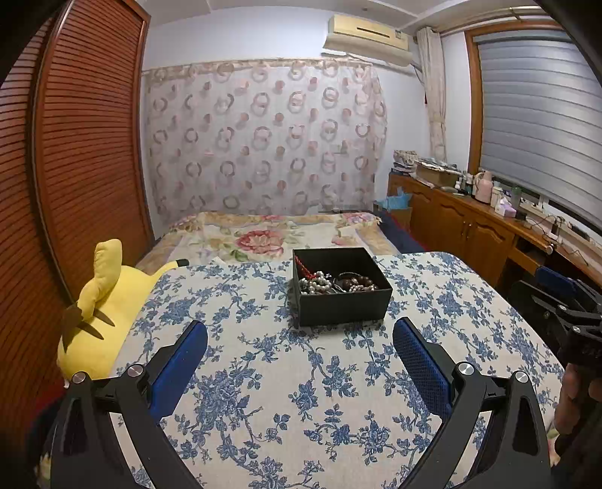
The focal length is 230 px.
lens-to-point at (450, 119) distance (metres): 1.60
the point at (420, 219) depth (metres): 1.81
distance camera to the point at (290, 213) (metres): 2.26
